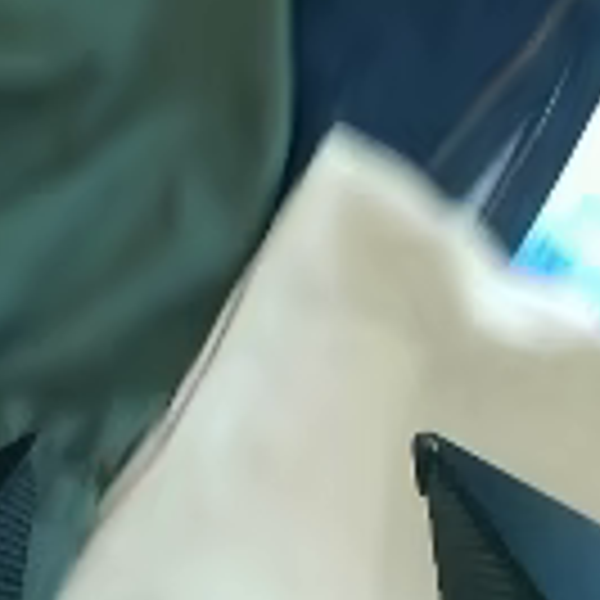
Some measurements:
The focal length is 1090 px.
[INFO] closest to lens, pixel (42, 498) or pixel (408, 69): pixel (42, 498)
